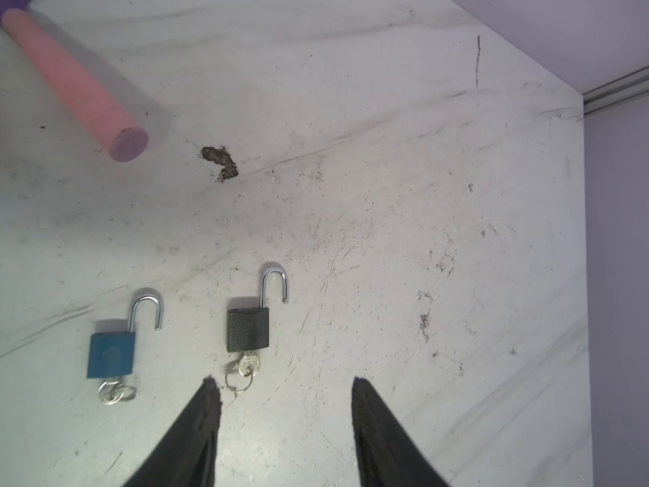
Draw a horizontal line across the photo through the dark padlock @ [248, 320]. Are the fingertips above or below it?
Below.
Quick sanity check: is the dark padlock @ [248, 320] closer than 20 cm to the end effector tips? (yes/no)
Yes.
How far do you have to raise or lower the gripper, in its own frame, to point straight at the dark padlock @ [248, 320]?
Down 5.5 cm.
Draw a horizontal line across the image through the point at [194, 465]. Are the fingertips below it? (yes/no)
No.
